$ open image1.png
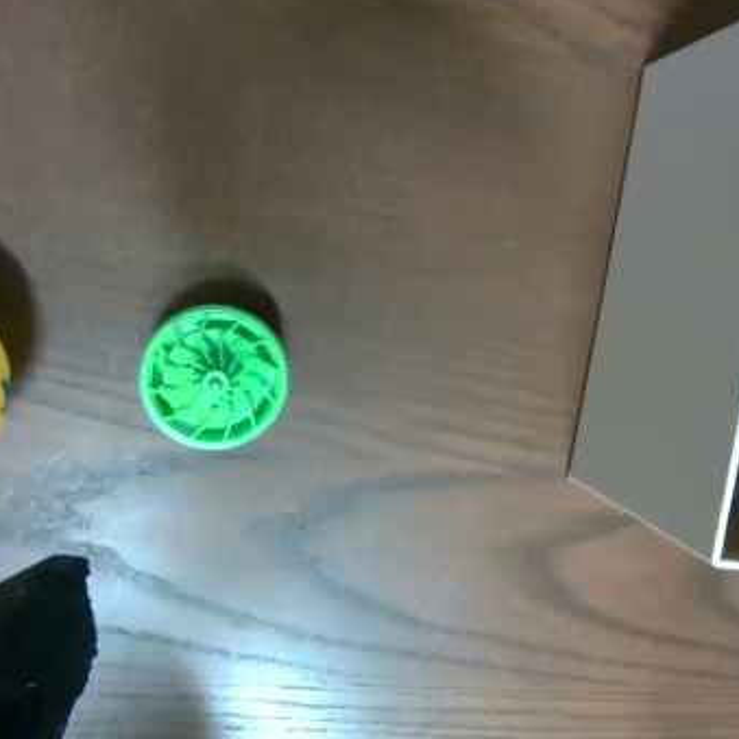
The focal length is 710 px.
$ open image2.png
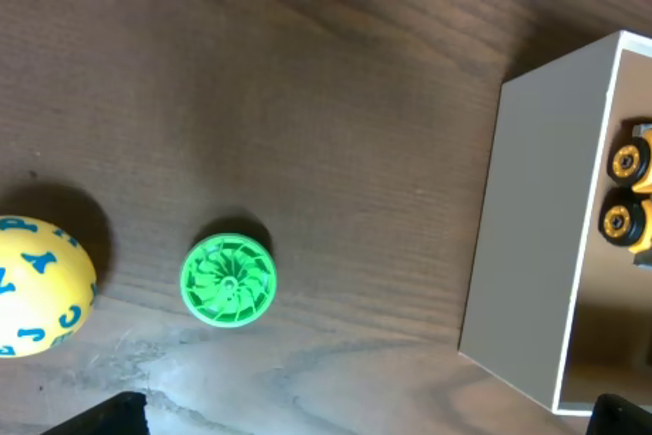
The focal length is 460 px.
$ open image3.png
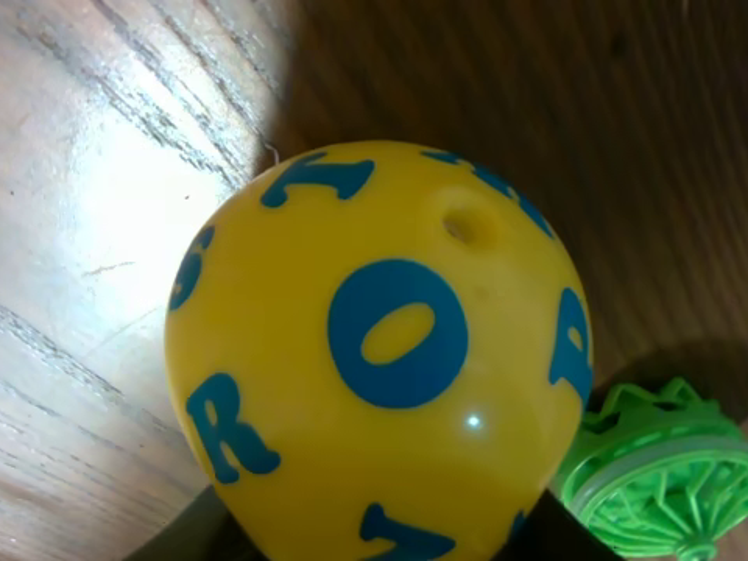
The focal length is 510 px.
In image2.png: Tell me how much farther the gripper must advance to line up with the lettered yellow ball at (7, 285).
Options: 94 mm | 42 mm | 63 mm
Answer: 94 mm
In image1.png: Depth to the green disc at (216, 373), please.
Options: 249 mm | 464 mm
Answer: 249 mm
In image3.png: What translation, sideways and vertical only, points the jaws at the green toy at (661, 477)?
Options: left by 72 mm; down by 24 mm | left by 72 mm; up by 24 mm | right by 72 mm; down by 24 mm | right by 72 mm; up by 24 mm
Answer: right by 72 mm; down by 24 mm
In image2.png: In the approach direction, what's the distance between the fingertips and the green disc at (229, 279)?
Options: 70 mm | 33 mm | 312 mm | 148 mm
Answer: 148 mm
